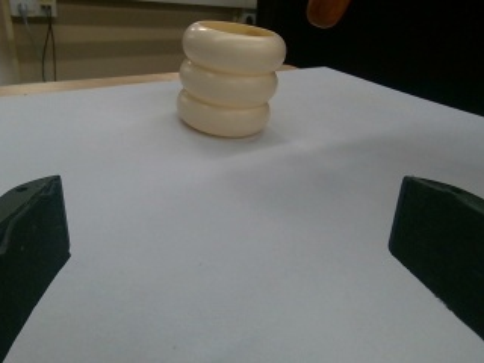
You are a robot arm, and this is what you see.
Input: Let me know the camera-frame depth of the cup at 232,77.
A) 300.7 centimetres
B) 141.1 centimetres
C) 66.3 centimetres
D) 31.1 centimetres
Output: D
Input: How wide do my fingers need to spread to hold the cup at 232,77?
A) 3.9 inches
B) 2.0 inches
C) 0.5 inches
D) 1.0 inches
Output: A
